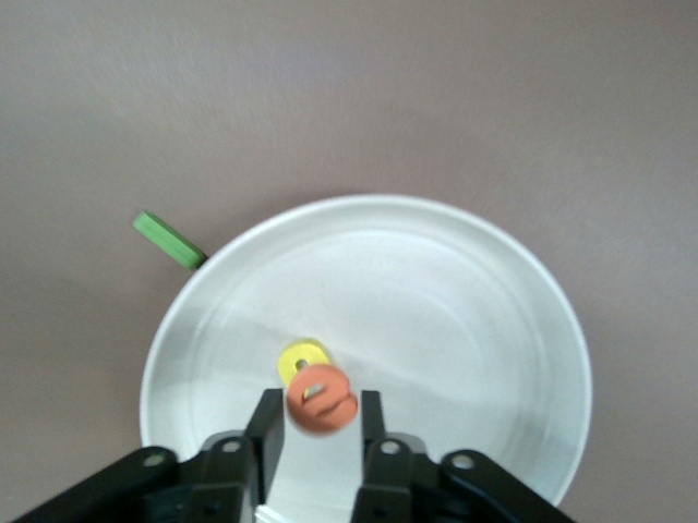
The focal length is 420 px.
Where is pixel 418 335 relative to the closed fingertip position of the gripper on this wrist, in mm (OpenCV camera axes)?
(42, -26, 35)

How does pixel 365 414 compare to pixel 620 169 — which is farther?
pixel 620 169

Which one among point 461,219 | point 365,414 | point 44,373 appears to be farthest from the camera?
point 44,373

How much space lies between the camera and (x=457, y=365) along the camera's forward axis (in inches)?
7.95

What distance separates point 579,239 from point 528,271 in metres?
0.04

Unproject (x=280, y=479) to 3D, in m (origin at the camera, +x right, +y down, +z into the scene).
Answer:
(-0.035, 0.106, 0.206)

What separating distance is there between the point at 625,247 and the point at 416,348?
114mm

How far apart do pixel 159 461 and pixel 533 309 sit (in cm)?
15.8

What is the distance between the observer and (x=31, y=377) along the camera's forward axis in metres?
0.20

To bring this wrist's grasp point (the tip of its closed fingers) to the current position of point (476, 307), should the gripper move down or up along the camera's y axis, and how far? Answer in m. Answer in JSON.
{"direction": "up", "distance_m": 0.039}

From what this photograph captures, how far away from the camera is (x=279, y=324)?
0.19 metres

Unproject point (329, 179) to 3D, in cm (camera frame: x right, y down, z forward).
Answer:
(-1.0, -3.8, 19.2)

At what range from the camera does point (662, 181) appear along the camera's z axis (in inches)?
7.92

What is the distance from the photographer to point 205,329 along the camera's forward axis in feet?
0.60

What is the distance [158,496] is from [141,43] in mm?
174

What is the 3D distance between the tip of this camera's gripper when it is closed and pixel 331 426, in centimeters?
0.7

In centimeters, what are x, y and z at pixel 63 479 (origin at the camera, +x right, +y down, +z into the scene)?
(-14.3, 10.7, 20.7)

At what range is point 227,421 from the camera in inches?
7.81

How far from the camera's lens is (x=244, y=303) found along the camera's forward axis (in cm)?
18.6

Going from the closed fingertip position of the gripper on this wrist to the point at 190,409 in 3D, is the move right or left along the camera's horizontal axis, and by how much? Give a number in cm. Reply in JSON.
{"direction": "left", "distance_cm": 6.2}

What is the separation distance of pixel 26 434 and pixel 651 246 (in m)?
0.32

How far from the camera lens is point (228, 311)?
184 mm

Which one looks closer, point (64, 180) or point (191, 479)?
point (191, 479)

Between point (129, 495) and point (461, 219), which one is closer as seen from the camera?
point (129, 495)

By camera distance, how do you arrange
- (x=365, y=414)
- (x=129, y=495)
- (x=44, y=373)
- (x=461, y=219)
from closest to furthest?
1. (x=129, y=495)
2. (x=365, y=414)
3. (x=461, y=219)
4. (x=44, y=373)

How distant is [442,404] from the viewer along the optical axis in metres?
0.20

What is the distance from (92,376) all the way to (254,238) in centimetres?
11.1
